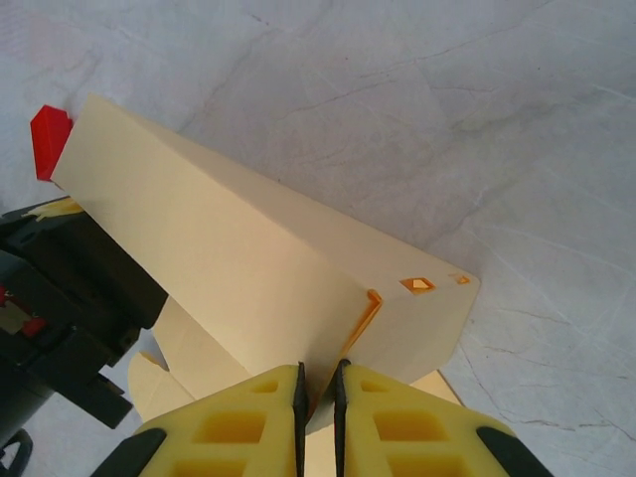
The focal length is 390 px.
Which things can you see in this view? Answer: I can see a cream folded card object, a small red object, a black mechanical device, yellow gripper fingers with black tips, and a grey marbled surface.
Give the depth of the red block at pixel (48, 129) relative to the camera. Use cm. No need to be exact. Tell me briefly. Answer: 35 centimetres or so.
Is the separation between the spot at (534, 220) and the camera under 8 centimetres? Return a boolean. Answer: false
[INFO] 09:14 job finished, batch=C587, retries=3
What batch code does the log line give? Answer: C587
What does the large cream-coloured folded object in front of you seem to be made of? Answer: Thin card or stiff paper
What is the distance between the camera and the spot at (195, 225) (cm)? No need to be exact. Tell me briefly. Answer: Looks like 12 centimetres.
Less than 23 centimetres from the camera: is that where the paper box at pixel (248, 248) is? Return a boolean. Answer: true
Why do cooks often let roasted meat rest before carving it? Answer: Resting lets the juices settle back through the meat, so less runs out when it is cut.
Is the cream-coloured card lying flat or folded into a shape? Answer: It is folded into a three-dimensional shape with creased edges.
